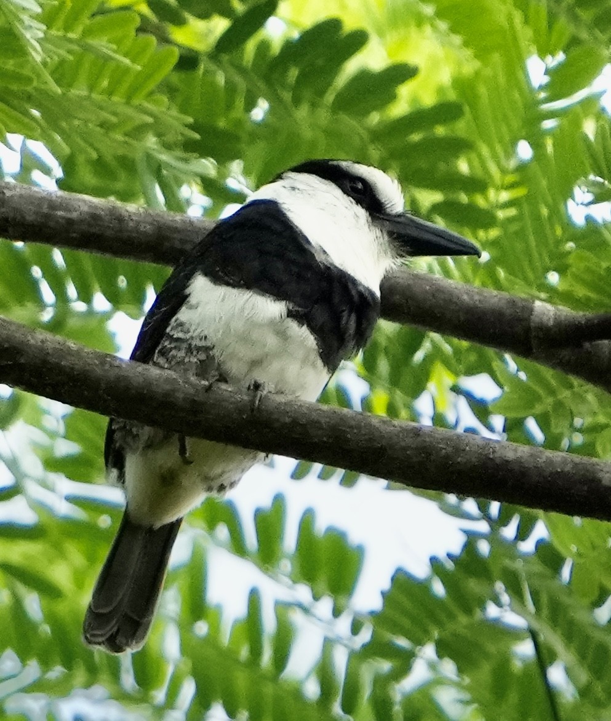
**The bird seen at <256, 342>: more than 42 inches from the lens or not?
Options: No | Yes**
No

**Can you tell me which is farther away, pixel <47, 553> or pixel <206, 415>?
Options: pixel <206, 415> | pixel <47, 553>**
pixel <47, 553>

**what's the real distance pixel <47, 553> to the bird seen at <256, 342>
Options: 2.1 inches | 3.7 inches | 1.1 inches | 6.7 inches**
3.7 inches

